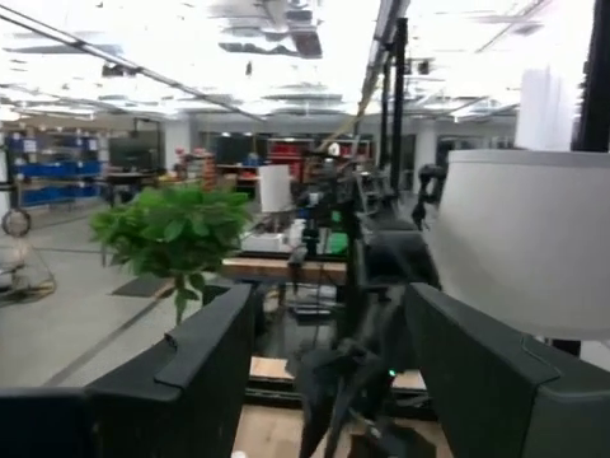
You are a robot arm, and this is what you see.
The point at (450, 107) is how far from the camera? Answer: 531 centimetres
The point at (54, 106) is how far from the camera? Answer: 555 centimetres
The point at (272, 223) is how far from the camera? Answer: 229 centimetres
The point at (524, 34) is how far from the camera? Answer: 474 centimetres
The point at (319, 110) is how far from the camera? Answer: 557 centimetres
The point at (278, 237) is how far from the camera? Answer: 208 centimetres
